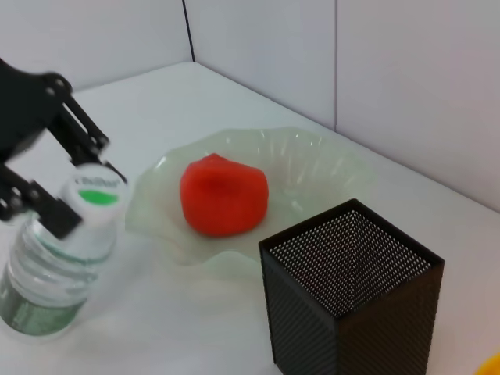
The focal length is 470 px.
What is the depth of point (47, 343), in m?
0.364
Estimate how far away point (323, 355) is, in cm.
24.7
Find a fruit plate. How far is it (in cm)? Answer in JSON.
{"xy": [315, 172], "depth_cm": 48.8}
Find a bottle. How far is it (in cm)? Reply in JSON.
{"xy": [33, 305], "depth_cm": 31.9}
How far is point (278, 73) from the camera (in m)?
0.677
